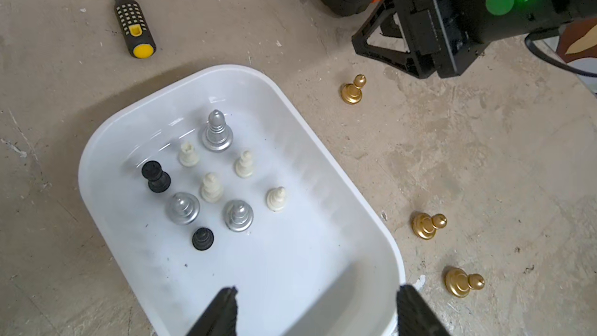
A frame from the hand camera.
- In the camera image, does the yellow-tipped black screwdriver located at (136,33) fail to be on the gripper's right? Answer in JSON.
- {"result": "yes"}
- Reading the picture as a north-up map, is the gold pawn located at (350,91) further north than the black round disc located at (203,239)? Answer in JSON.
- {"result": "yes"}
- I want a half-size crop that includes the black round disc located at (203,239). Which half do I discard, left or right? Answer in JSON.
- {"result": "right"}
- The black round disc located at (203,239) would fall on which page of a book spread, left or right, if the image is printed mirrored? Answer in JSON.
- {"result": "right"}
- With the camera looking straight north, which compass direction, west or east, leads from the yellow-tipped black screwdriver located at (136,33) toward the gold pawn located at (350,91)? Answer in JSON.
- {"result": "east"}
